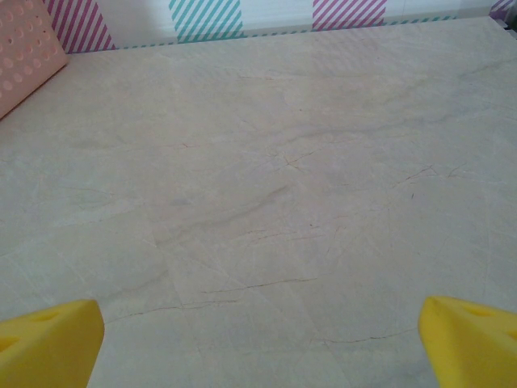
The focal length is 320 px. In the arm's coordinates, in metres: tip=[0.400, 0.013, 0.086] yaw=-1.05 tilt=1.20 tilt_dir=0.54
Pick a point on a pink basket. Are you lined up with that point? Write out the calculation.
Pink basket: pixel (33, 56)
Going straight down, the gripper lands at: (272, 376)
Offset right in the image ≈ -0.236 m
Offset up in the image ≈ 0.296 m
Image right, in the arm's axes = (cos(yaw), sin(yaw)) = (cos(-1.05), sin(-1.05)) = (0.498, -0.867)
Image up, in the arm's axes = (-sin(yaw), cos(yaw)) = (0.867, 0.498)
Move = offset right · image right + offset up · image up = -0.236 · (0.498, -0.867) + 0.296 · (0.867, 0.498) = (0.139, 0.352) m
Goal = tip + move = (0.400, 0.013) + (0.139, 0.352) = (0.539, 0.365) m
Length of the move = √(0.139² + 0.352²) = 0.378 m
Lined up (within 0.02 m)? 0.378 ≥ 0.02, so no
